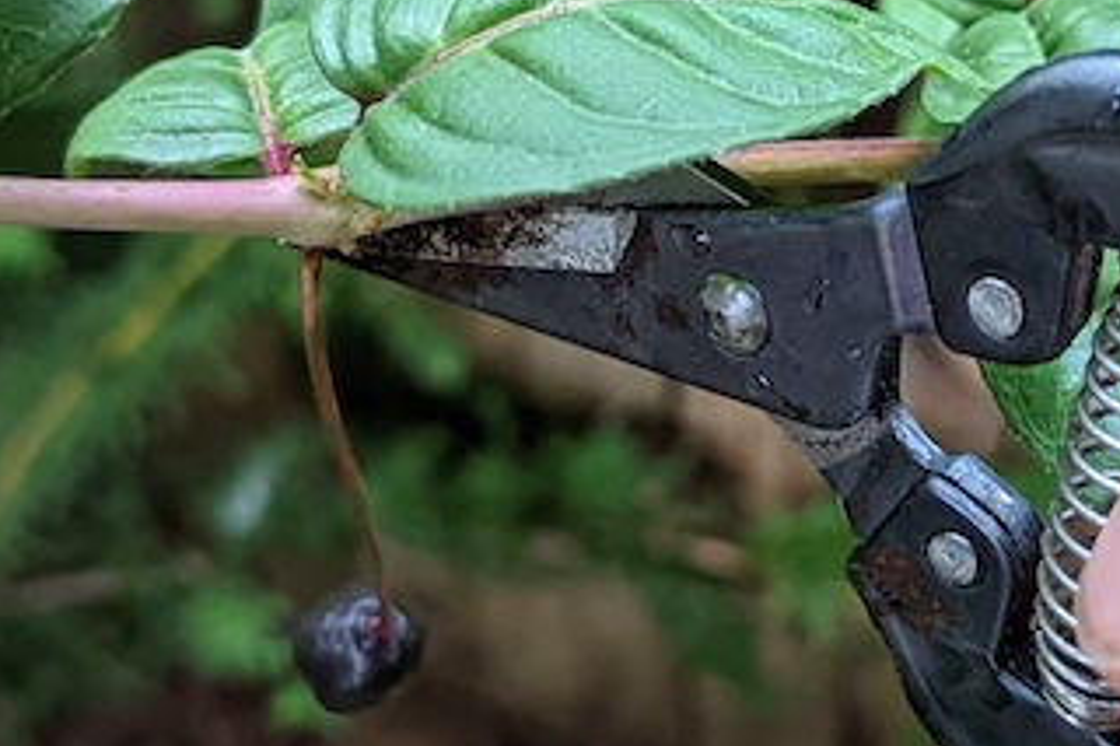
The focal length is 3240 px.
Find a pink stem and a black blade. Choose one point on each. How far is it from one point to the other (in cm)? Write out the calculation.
Pink stem: at (131, 208), depth ≈ 23.9 cm
Black blade: at (691, 295), depth ≈ 24.6 cm
Difference in the image plane ≈ 4.2 cm
Depth difference = 24.6 - 23.9 = 0.7 cm
Straight-line distance = √(difference in the image plane² + depth difference²) = √(4.2² + 0.7²) = 4.3 cm
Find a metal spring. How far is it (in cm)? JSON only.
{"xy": [1093, 499], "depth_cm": 25.1}
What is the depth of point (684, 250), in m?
0.244
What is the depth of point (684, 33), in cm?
22.7
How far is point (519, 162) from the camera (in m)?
0.217
